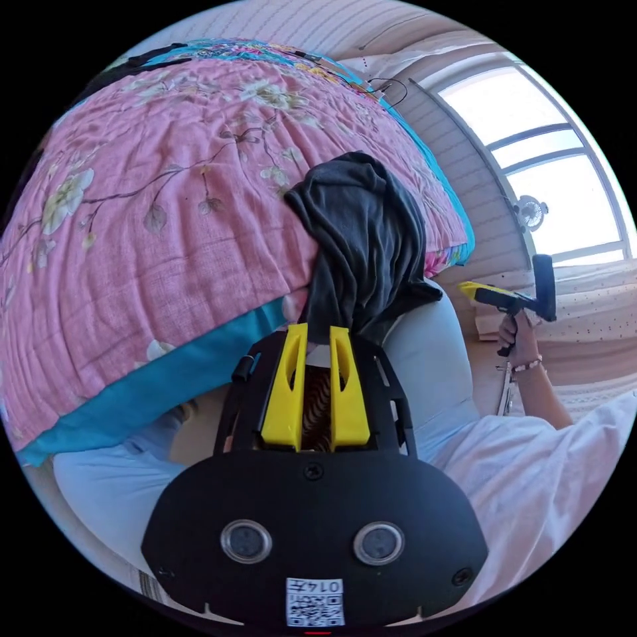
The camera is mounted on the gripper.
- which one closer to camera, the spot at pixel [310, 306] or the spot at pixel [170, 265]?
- The spot at pixel [170, 265].
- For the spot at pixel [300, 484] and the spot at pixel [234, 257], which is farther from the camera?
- The spot at pixel [234, 257].
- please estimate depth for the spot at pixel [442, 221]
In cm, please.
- 57.6 centimeters.
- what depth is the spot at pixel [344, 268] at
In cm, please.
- 27.2 centimeters.
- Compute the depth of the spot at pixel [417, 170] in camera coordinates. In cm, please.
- 58.0 centimeters.
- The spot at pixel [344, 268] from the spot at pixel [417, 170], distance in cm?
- 76.5 centimeters.
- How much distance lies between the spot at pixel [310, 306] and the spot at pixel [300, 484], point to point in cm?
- 23.1 centimeters.
